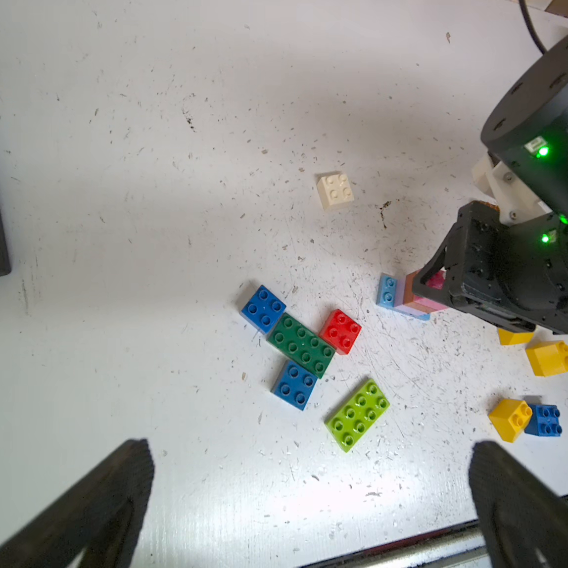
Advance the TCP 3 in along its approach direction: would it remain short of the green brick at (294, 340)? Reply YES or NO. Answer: YES.
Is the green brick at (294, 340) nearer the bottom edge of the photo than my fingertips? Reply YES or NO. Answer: NO.
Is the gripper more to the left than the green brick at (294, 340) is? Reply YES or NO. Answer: NO.
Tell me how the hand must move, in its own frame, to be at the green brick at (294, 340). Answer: 0.6 in to the left, 4.4 in down, 7.7 in forward.
